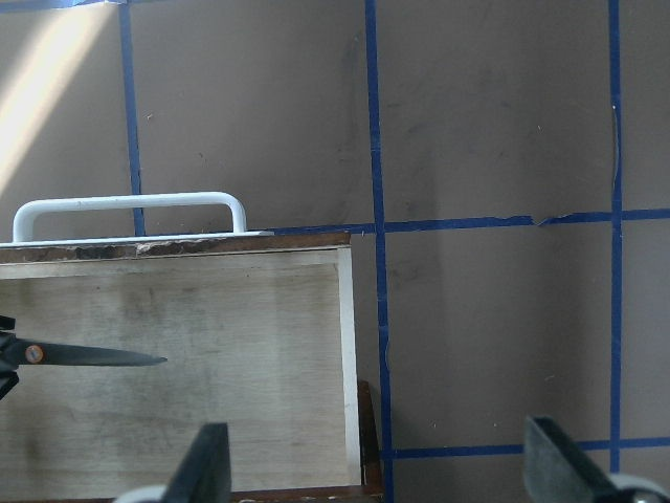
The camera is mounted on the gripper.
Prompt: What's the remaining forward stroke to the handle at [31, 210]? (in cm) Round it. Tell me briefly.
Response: 19 centimetres more.

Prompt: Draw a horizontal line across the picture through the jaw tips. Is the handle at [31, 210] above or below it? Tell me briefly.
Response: In the picture, the handle at [31, 210] is above the jaw tips.

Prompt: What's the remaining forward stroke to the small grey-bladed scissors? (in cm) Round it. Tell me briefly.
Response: 13 centimetres more.

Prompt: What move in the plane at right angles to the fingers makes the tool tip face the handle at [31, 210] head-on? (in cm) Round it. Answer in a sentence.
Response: Move 23 centimetres left and 7 centimetres up to align with the handle at [31, 210].

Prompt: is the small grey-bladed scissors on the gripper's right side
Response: no

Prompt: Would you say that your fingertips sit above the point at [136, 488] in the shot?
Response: Yes.

